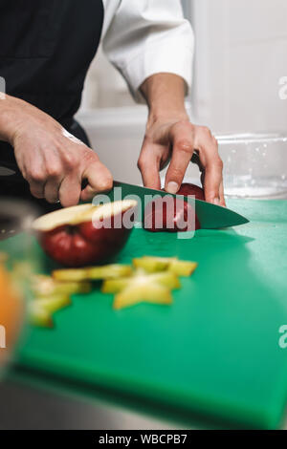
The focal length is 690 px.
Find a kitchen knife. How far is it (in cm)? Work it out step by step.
Location: (201, 207)
Endpoints: (114, 186), (247, 222)
Apparent size = sqrt((247 - 114)^2 + (222 - 186)^2) = 138 px
Physical size ≈ 15.2 cm
Distance = focal length * physical size / apparent size = 690 * 15.2 / 138 = 76.0 cm
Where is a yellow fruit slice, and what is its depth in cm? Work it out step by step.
Location: (143, 295)
Endpoints: (114, 300), (169, 292)
Apparent size = sqrt((169 - 114)^2 + (300 - 292)^2) = 56 px
Physical size ≈ 4.6 cm
Distance = focal length * physical size / apparent size = 690 * 4.6 / 56 = 56.7 cm
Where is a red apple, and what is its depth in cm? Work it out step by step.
Location: (85, 232)
Endpoints: (40, 243), (131, 222)
Apparent size = sqrt((131 - 40)^2 + (243 - 222)^2) = 93 px
Physical size ≈ 8.5 cm
Distance = focal length * physical size / apparent size = 690 * 8.5 / 93 = 63.1 cm
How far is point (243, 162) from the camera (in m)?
1.014
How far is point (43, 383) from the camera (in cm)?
51.5
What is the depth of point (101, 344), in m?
0.528
